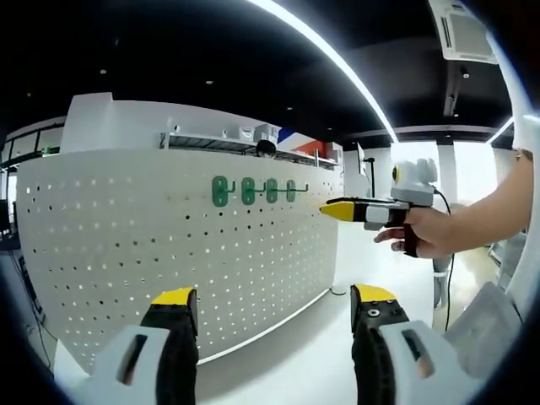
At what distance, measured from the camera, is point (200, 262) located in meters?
0.235

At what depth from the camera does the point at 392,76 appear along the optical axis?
1858mm

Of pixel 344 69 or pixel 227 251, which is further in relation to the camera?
pixel 344 69

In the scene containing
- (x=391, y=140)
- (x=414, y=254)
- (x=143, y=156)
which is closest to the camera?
(x=143, y=156)

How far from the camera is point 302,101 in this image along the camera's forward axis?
2.901 metres

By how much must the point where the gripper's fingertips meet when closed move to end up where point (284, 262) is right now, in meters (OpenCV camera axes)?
(0.028, 0.067, 0.233)

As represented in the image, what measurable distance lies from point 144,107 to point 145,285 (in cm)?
286.4

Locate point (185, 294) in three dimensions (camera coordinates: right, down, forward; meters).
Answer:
(-0.051, 0.052, 0.087)

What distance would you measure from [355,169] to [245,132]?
3.737 metres

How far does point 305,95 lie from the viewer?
8.926ft

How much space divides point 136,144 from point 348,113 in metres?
4.096

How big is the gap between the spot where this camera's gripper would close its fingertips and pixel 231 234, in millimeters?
158

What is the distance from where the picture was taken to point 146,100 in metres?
1.853

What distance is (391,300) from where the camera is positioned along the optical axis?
71 millimetres

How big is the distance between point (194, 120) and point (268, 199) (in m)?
2.804

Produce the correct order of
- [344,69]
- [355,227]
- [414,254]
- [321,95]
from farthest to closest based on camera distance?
1. [321,95]
2. [344,69]
3. [355,227]
4. [414,254]

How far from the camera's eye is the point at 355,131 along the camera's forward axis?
4253 mm

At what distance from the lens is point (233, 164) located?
264 mm

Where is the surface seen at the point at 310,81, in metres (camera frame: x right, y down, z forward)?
(0.617, -2.002, 2.310)

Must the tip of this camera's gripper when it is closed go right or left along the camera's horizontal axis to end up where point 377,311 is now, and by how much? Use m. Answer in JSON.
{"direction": "right", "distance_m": 0.055}

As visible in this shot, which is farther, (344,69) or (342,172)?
(342,172)

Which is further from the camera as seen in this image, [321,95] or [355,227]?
[321,95]

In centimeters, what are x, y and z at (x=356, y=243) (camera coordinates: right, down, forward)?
(51.4, 22.8, 99.3)

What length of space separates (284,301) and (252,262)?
0.492ft

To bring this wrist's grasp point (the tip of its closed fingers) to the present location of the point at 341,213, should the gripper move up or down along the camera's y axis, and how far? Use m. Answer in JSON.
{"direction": "up", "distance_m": 0.041}

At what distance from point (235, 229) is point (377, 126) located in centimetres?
509.7

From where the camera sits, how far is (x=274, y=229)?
332 mm
